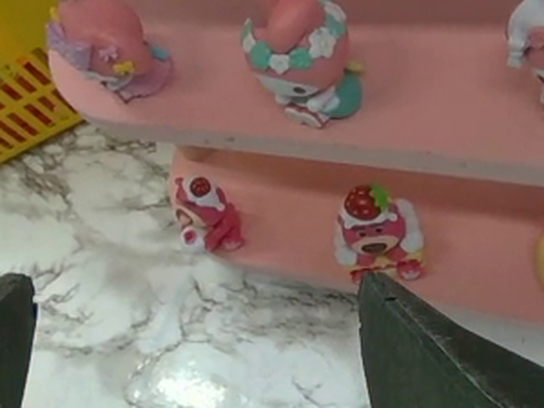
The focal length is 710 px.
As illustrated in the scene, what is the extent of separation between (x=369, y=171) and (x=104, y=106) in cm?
20.0

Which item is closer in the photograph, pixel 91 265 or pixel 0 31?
pixel 0 31

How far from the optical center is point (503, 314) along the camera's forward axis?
418 mm

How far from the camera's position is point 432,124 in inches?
11.68

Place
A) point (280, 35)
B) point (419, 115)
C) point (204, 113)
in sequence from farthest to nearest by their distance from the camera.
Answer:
point (204, 113) > point (419, 115) > point (280, 35)

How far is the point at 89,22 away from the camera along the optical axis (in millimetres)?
322

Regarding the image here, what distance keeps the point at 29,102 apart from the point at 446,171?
1.405ft

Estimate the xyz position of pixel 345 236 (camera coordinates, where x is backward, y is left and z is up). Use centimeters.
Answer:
(-42.9, -4.3, -1.9)

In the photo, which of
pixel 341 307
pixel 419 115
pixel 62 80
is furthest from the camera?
pixel 341 307

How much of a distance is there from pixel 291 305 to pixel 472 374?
40.8 centimetres

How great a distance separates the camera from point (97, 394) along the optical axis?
516 millimetres

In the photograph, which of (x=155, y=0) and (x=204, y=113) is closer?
(x=204, y=113)

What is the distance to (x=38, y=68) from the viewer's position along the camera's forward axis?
1.904 ft

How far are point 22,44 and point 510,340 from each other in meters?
0.418

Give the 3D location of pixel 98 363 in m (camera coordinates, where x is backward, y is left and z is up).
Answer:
(-0.528, 0.130, -0.120)

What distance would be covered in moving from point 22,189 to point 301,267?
1.022ft

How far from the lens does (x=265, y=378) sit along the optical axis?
47.7 centimetres

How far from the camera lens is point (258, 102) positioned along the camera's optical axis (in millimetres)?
335

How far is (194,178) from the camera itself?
0.465 meters

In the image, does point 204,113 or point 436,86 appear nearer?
point 436,86

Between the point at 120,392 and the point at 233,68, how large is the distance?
27.3cm

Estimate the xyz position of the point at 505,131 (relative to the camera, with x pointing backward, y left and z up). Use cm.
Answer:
(-28.3, -9.0, 2.8)

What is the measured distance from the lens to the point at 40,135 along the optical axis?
2.139 ft
